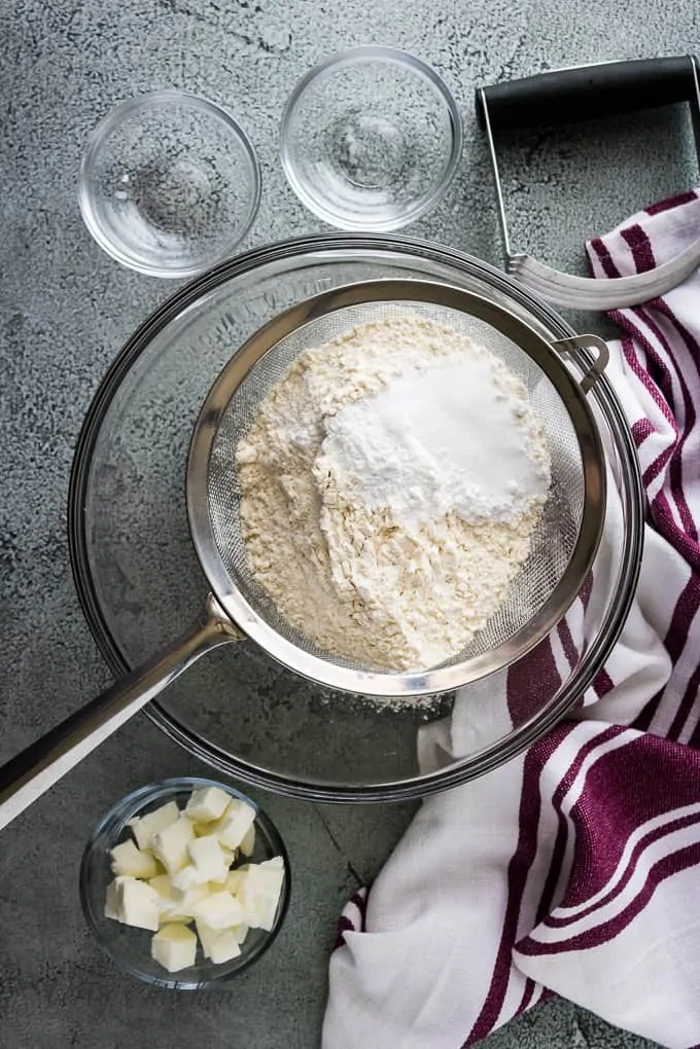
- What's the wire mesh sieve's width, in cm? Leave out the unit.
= 18.2
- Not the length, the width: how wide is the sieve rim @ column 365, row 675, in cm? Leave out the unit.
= 18.3
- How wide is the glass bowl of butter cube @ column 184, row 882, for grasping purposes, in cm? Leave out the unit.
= 10.0
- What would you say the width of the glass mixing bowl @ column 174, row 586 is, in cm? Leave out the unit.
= 25.8
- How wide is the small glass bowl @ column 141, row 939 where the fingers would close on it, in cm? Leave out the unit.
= 10.0
